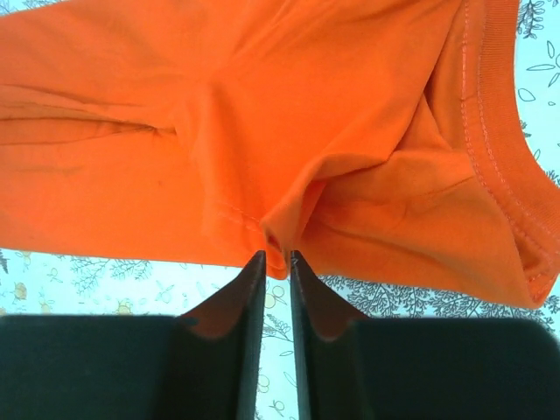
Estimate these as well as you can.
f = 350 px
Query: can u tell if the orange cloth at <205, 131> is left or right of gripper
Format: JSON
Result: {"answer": "left"}
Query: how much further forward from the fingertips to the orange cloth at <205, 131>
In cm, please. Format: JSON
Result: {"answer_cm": 9.1}
